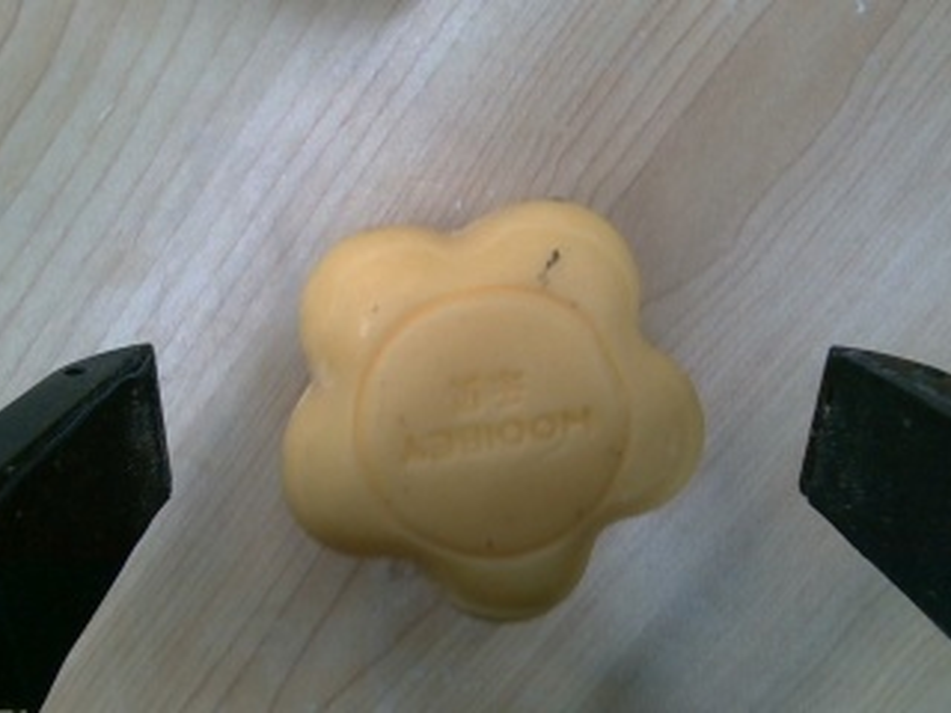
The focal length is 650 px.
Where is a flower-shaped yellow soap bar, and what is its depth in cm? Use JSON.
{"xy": [497, 426], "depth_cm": 8.9}
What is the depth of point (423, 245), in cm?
9.6
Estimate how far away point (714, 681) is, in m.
0.129
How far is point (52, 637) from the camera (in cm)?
6.4
